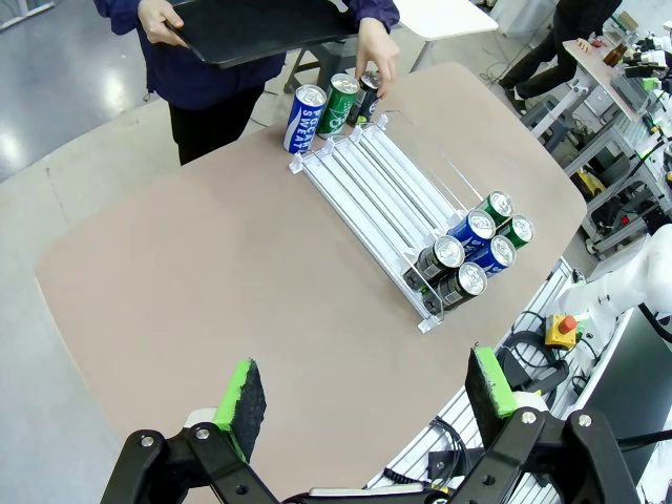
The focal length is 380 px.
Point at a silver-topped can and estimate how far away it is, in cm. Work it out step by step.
Location: (444, 256)
Edges: (425, 248), (441, 276)
Size in pixels = √((441 - 425)² + (276 - 248)²) = 32 px
Physical size ≈ 4.8 cm
Distance from the camera = focal length × physical size / size in pixels = 380 × 4.8 / 32 = 57.0 cm
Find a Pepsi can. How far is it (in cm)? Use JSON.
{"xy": [477, 228], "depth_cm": 55.7}
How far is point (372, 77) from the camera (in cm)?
67.4
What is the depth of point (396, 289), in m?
0.639
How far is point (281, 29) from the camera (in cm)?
60.9
